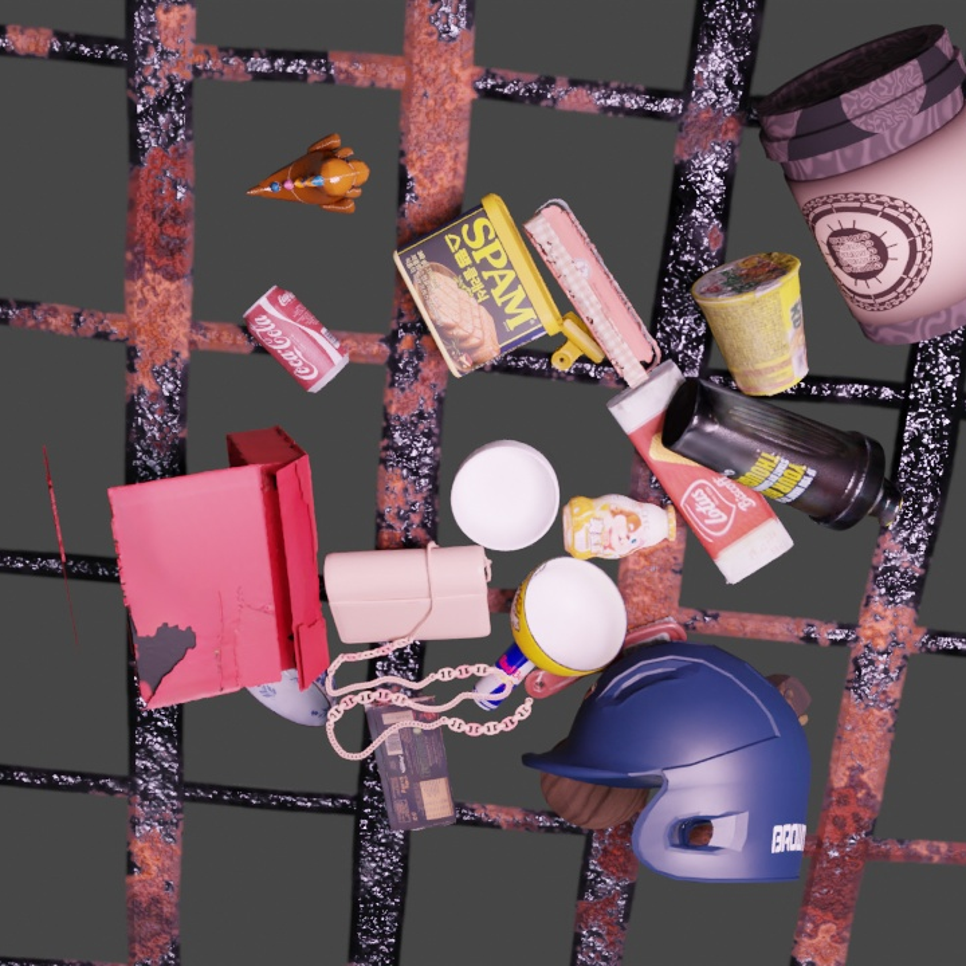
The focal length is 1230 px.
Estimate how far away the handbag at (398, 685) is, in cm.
116.9
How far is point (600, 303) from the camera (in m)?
1.102
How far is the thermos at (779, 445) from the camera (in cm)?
114.2
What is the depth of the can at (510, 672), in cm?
126.4
